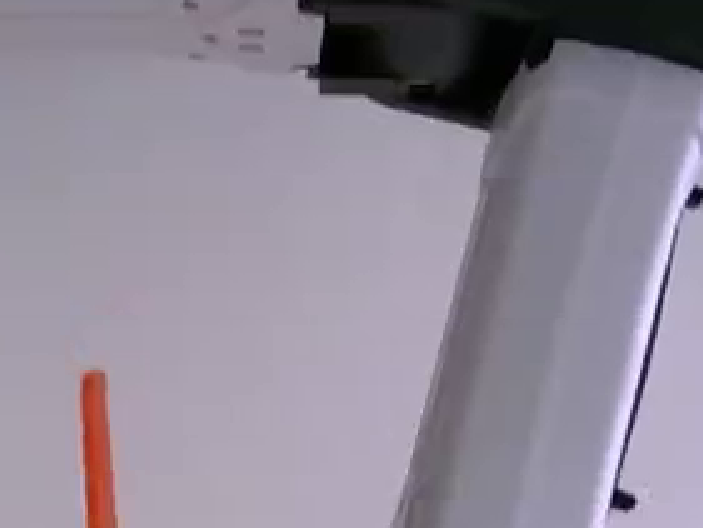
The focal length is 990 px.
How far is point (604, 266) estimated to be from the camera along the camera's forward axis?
0.288 metres

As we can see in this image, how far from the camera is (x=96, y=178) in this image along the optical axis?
799 mm

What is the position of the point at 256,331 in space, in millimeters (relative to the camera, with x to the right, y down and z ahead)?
(-81, 57, 823)

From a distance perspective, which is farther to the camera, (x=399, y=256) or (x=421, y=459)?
(x=399, y=256)

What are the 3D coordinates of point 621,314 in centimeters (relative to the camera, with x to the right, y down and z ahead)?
(7.3, 1.5, 28.7)

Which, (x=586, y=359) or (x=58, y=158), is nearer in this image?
(x=586, y=359)

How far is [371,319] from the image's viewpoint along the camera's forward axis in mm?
835

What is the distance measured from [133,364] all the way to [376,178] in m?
0.251

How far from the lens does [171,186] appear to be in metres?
0.808

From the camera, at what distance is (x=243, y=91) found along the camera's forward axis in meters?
0.812

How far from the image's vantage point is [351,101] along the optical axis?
823 millimetres

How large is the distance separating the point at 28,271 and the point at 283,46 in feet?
1.727

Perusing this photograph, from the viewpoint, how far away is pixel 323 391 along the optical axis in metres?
0.834

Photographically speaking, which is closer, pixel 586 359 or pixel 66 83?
pixel 586 359

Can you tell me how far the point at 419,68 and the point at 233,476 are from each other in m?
0.562

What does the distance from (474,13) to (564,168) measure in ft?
0.173

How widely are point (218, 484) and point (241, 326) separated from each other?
0.138m

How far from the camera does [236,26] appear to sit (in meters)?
0.322

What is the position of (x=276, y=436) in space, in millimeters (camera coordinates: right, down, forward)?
(-64, 147, 831)

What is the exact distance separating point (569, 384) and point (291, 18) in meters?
0.139

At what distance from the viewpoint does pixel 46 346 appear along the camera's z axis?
80.0 centimetres
